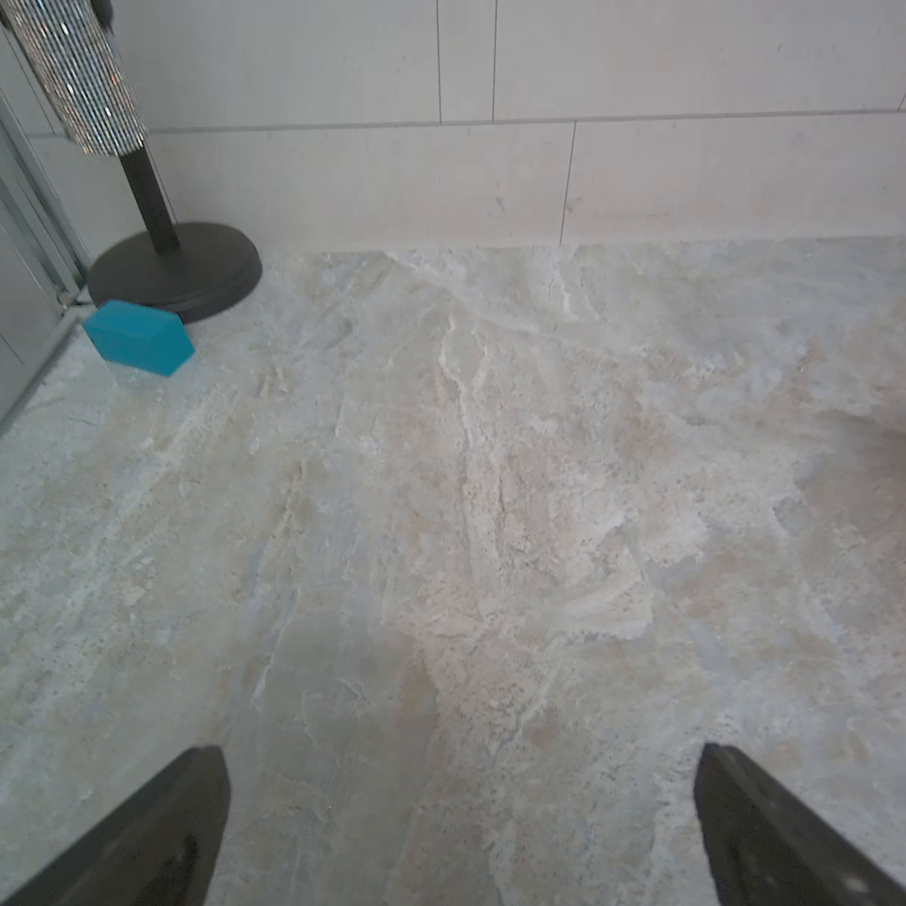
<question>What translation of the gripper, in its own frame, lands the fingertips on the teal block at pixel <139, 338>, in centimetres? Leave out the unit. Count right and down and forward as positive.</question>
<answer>-18.5, -2.2, 22.4</answer>
